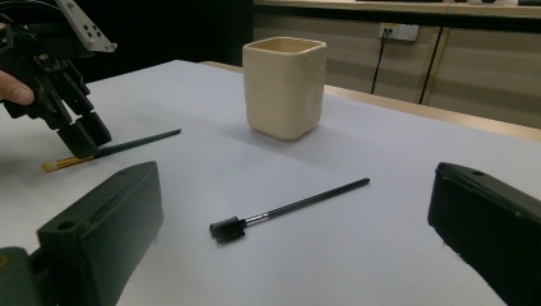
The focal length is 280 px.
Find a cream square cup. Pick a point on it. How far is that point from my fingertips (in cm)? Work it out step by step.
Where the fingertips would meet: pixel (291, 173), depth: about 11.2 cm
Cream square cup: pixel (285, 88), depth: about 30.6 cm
Ahead = object depth - fingertip depth = 30.6 - 11.2 = 19.4 cm
Right of the fingertips: about 0.9 cm
Down from the fingertips: about -7.9 cm
Distance = sqrt(ahead^2 + right^2 + down^2) = sqrt(19.4^2 + 0.9^2 + (-7.9)^2) = 21.0 cm
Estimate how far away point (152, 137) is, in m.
0.363
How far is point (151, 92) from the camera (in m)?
0.516
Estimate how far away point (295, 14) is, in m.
1.516
